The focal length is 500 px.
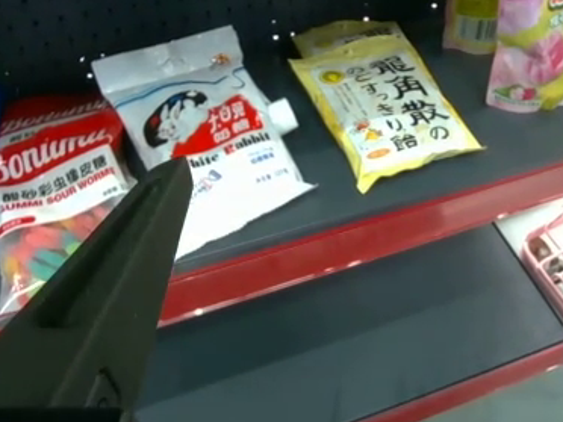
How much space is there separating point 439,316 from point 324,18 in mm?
477

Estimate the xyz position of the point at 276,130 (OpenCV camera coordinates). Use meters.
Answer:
(-0.005, -0.076, 0.476)

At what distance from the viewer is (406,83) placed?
1.611ft

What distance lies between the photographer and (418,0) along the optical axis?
1.989 feet

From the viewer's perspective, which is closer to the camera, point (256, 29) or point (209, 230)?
point (209, 230)

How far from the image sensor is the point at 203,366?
756 millimetres

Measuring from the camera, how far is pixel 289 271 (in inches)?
16.91

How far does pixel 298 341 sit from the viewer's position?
2.506 feet

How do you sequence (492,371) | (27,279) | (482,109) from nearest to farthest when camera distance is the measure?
(27,279) < (482,109) < (492,371)

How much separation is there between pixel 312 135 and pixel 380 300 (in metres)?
0.394

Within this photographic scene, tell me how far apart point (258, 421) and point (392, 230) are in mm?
401

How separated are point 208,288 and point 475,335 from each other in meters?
0.499

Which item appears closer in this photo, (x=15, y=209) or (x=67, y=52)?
(x=15, y=209)

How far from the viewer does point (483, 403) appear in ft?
2.520

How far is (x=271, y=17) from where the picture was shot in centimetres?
57.9

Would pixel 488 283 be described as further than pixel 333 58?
Yes

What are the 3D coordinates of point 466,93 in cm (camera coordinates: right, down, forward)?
(20.1, -12.8, 51.8)

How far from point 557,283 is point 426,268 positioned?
22.0 cm

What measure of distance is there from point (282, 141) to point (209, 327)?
432 mm

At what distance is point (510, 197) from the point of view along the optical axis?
1.472 ft

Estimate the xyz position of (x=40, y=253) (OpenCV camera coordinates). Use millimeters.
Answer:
(-184, 33, 412)

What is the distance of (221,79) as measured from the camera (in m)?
0.486

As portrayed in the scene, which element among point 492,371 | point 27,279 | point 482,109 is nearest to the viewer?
point 27,279
